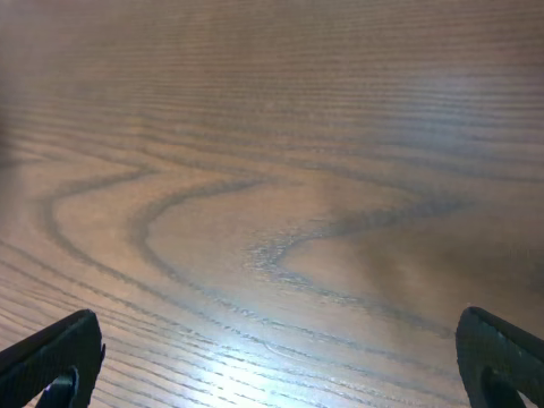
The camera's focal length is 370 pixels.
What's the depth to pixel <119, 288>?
~0.243 m
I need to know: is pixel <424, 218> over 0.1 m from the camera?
Yes
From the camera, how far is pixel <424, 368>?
~0.173 m
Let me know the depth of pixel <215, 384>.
~0.205 m
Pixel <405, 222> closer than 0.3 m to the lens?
Yes
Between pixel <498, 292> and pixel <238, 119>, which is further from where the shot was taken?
Pixel <238, 119>
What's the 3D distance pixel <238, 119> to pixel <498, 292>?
~0.176 m
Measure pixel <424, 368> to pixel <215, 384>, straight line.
~0.111 m
